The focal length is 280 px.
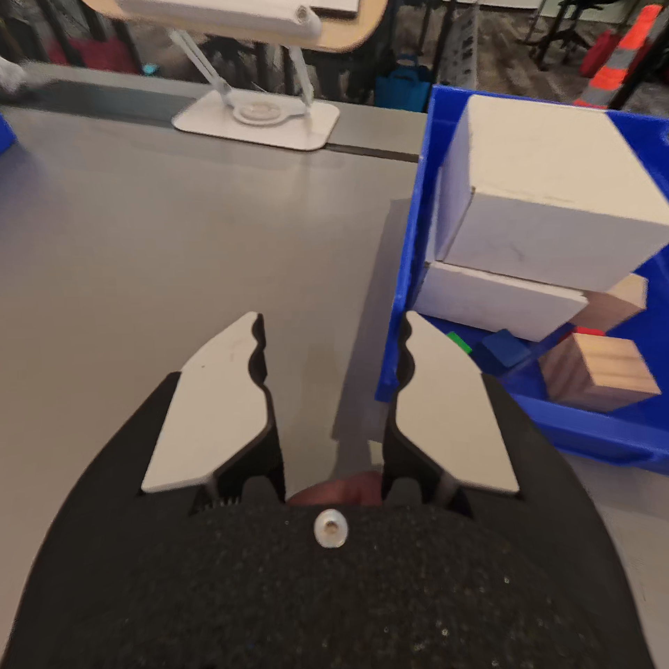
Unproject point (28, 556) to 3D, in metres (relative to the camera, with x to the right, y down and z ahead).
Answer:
(-0.159, 0.115, 0.146)

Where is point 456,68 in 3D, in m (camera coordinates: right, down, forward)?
(0.744, -1.616, 1.705)

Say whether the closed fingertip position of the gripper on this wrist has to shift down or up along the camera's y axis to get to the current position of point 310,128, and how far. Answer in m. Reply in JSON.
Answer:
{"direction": "up", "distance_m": 0.302}

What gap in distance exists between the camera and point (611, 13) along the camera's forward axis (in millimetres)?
3358

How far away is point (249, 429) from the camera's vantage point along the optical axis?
0.071 metres

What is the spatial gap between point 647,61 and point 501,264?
2.836 meters

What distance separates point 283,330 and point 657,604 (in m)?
0.269

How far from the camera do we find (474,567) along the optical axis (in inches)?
1.76

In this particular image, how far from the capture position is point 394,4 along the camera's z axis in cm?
128.3

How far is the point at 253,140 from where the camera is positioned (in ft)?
1.297

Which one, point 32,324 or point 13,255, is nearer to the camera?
point 32,324

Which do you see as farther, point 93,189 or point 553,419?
point 93,189

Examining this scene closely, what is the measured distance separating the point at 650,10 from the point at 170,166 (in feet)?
5.978

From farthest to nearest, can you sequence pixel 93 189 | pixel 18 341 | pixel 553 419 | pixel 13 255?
pixel 93 189 > pixel 13 255 > pixel 18 341 > pixel 553 419

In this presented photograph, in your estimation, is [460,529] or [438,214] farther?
[438,214]

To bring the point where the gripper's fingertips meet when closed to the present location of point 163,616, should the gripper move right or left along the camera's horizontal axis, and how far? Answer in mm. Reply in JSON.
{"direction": "left", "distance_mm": 23}

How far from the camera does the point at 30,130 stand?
38.4cm

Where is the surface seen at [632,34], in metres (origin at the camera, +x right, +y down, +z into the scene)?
(1.153, -1.161, 1.087)

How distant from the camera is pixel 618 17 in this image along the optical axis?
334.6 cm

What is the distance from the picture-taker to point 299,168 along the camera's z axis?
36.8 cm

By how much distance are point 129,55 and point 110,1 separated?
255.5 cm

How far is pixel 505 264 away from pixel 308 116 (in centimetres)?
42.8

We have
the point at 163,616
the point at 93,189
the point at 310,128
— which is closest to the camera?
the point at 163,616

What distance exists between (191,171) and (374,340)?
0.322 metres

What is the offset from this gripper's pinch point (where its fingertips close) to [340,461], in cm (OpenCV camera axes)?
(0.5, 9.0, 3.5)

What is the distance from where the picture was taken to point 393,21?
4.430 feet

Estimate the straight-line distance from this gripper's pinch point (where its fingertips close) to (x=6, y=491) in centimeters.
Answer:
21.2
